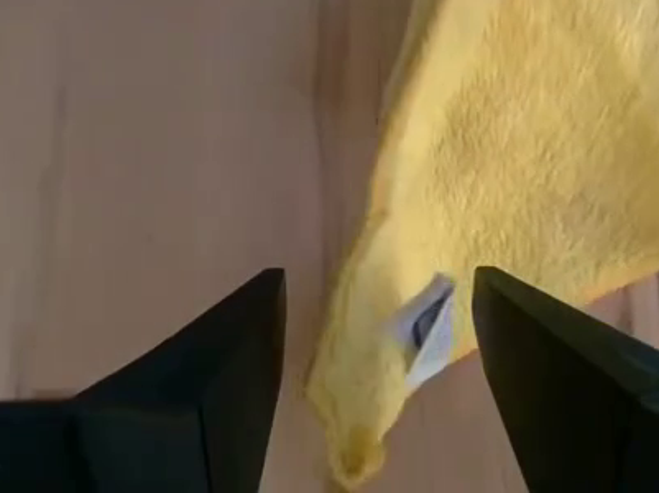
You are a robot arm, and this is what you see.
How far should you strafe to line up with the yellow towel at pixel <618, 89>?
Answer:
6.9 cm right
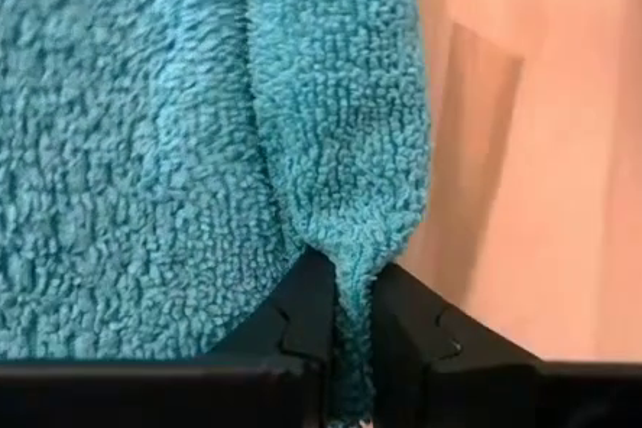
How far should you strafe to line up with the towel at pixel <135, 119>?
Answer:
4.7 cm left
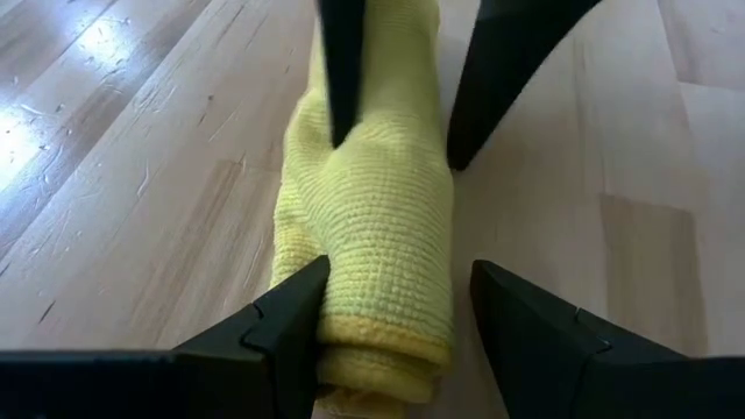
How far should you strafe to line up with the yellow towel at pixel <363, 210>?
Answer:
1.3 cm left
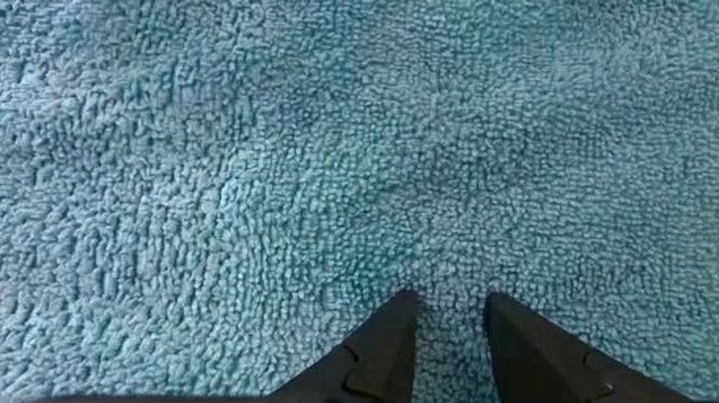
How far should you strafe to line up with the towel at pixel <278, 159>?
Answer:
4.8 cm left
